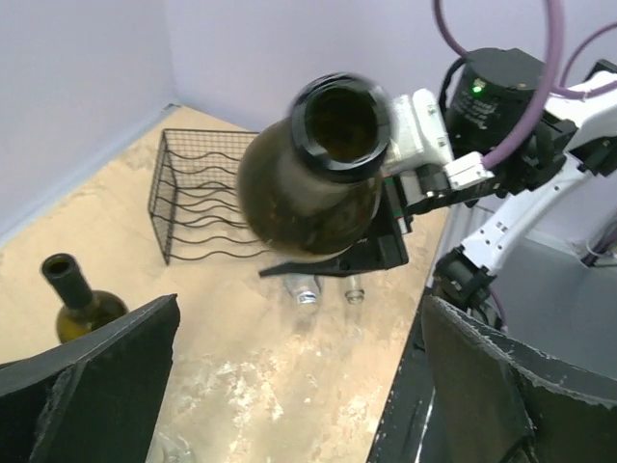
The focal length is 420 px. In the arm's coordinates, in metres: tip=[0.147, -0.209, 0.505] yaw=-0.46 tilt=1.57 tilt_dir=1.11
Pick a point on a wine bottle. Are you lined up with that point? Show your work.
Wine bottle: pixel (92, 309)
Going straight down, the gripper lands: below the picture
Error right in the picture ≈ -0.202 m
Error up in the picture ≈ 0.147 m
Picture right, in the arm's axes = (cos(yaw), sin(yaw)) = (cos(-0.46), sin(-0.46)) = (0.896, -0.444)
Picture up, in the arm's axes = (-sin(yaw), cos(yaw)) = (0.444, 0.896)
Move = error right × picture right + error up × picture up = -0.202 × (0.896, -0.444) + 0.147 × (0.444, 0.896) = (-0.116, 0.221) m
Goal = tip + move = (0.147, -0.209) + (-0.116, 0.221) = (0.031, 0.012) m
Distance to move = √((-0.116)² + 0.221²) = 0.250 m
Lined up (within 0.02 m)? 0.250 ≥ 0.02, so no
